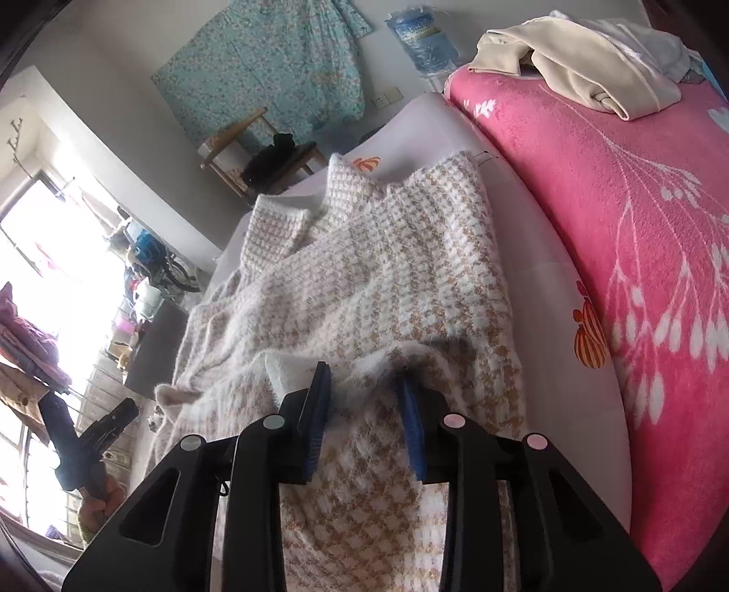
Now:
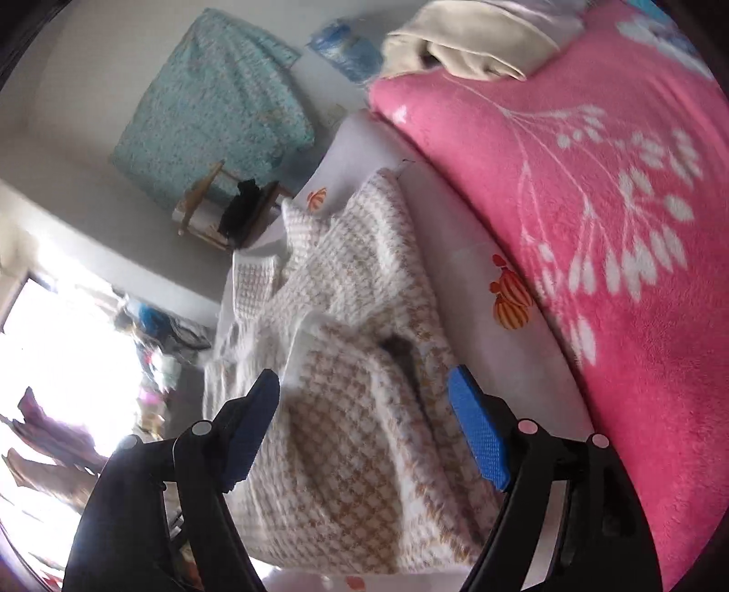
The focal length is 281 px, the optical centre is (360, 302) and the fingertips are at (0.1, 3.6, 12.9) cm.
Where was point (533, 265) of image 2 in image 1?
[618, 305]
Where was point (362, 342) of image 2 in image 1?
[415, 334]
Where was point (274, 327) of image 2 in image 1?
[289, 287]
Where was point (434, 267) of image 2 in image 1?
[510, 273]
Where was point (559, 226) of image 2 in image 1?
[657, 274]
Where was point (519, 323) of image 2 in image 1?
[597, 362]
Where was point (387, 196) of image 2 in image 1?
[471, 179]
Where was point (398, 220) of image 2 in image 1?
[481, 208]
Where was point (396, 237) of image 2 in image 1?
[478, 226]
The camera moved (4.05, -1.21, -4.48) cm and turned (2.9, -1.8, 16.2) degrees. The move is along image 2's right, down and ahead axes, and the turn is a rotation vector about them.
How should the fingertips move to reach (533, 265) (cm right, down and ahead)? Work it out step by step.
Same point in image 1: (618, 305)
Lens distortion: too large to triangulate
Depth by eye ≈ 15.1 cm
Right of the camera ≈ 10.8 cm
Down from the camera ≈ -2.3 cm
Offset = (right, down, depth) - fingertips = (10.8, -2.3, 15.1) - (0.1, 3.6, 12.9) = (10.7, -5.9, 2.2) cm
Between the fingers? no
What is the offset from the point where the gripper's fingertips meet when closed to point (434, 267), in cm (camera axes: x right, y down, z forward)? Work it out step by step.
Same point in image 1: (510, 273)
Lens distortion: too large to triangulate
Depth by eye ≈ 20.5 cm
Right of the camera ≈ 5.6 cm
Down from the camera ≈ -2.7 cm
Offset = (right, down, depth) - fingertips = (5.6, -2.7, 20.5) - (0.1, 3.6, 12.9) = (5.5, -6.3, 7.6) cm
Between the fingers? no
